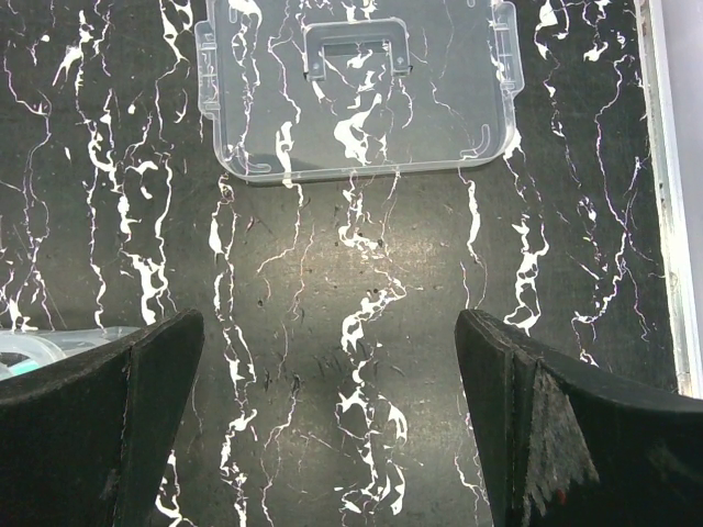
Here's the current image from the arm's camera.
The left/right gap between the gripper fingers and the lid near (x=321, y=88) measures 12 mm to the left.
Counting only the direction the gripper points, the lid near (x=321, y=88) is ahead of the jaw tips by 242 mm.
